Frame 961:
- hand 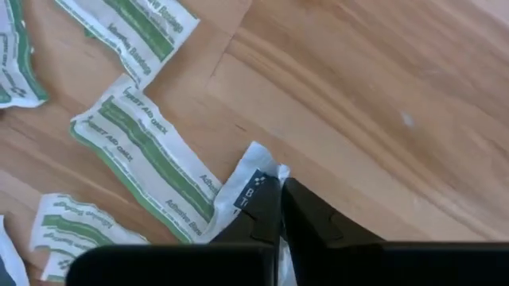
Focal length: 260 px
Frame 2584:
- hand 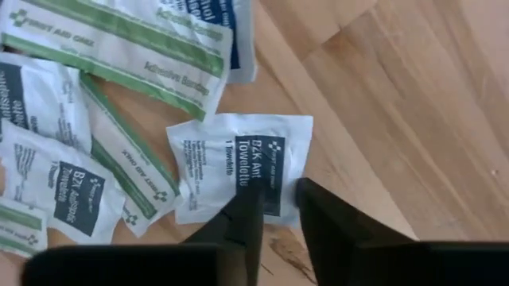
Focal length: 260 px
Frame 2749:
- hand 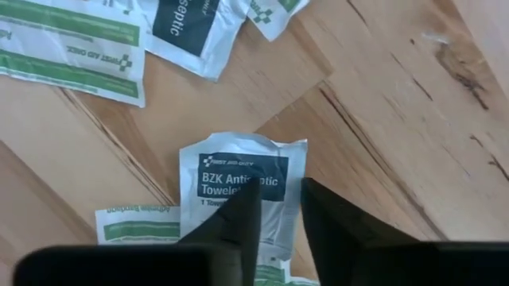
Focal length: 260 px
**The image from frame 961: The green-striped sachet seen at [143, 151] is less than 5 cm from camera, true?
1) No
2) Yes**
1

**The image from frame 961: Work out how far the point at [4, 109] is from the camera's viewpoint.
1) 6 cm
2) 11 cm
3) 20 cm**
2

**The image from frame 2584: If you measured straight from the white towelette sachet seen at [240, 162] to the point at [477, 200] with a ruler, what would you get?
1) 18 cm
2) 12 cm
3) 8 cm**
3

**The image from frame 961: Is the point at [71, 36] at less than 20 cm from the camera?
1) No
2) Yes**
2

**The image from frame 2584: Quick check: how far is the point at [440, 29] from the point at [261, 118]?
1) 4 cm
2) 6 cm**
2

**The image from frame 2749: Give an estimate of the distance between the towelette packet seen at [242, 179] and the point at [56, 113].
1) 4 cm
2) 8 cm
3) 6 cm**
2

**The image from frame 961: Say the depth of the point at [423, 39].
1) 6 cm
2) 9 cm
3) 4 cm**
2

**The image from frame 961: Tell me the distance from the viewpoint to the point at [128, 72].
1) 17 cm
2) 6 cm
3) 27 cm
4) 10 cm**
4

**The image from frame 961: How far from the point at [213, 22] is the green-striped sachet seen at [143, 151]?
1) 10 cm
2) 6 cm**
2

